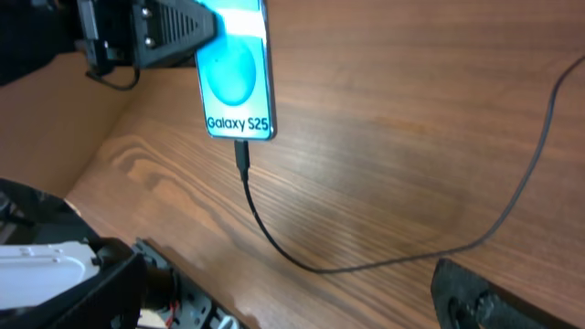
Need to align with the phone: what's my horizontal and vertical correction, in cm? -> Left 4.1 cm / up 4.6 cm.
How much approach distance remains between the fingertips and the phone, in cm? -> 15.2 cm.
